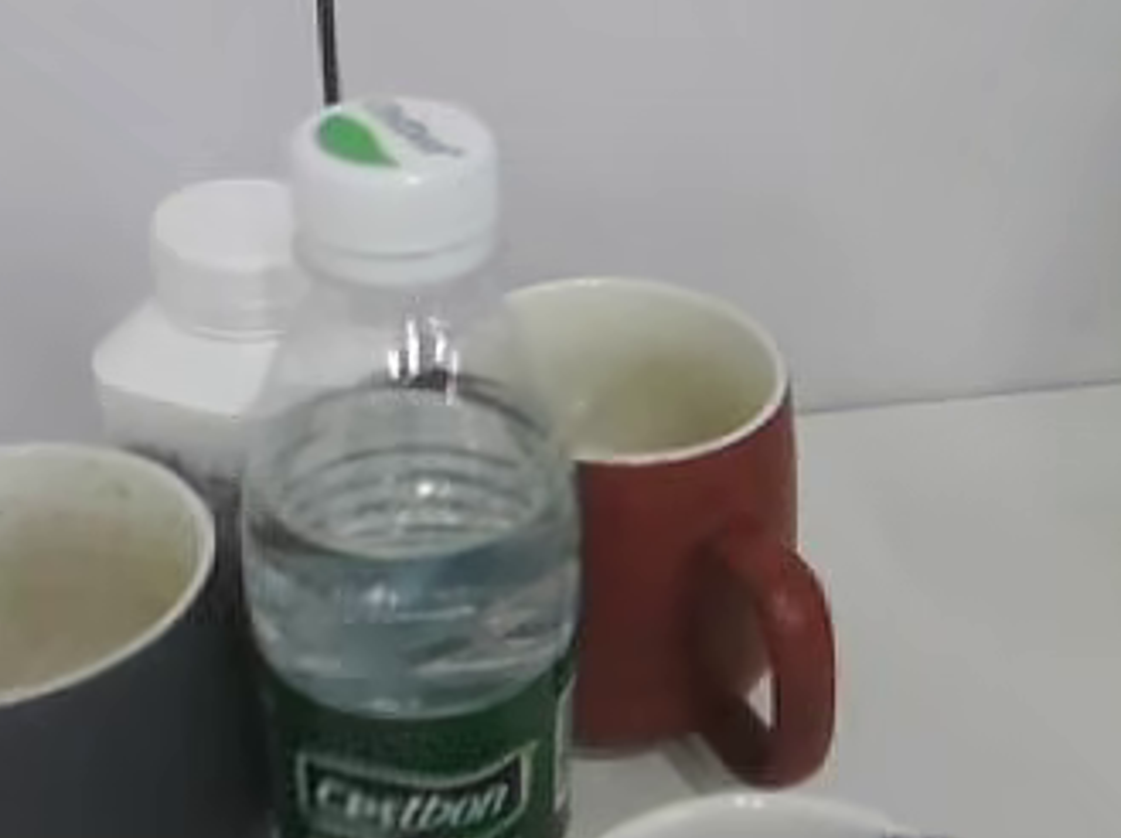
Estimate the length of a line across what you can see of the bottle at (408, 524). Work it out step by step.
Actual size ≈ 5.6 cm
Edges: (243, 524), (577, 524)
Size in the image = 577 − 243 = 334 px
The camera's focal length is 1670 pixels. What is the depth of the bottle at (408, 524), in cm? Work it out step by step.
Depth = focal length × actual size / size in the image = 1670 × 5.6 / 334 = 28.0 cm
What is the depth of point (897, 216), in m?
0.47
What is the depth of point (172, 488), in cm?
32.6
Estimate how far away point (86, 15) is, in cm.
39.4
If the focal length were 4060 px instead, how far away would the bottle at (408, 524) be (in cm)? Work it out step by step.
Depth = focal length × actual size / size in the image = 4060 × 5.6 / 334 = 68.1 cm
